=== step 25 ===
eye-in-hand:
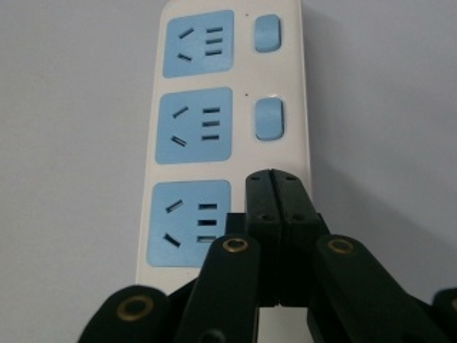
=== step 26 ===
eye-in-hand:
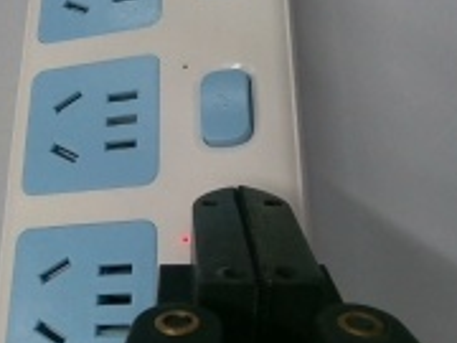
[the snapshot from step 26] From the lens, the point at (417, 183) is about 14.1 cm away.
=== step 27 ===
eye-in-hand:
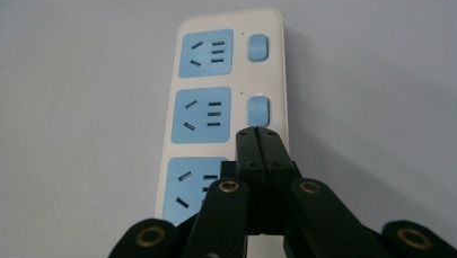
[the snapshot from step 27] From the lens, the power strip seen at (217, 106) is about 14.0 cm away.
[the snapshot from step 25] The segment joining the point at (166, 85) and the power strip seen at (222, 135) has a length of 3.8 cm.
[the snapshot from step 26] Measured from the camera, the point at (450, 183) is 14.0 cm away.
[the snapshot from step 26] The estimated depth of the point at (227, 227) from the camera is 8.5 cm.
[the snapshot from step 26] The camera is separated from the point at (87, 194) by 12.4 cm.
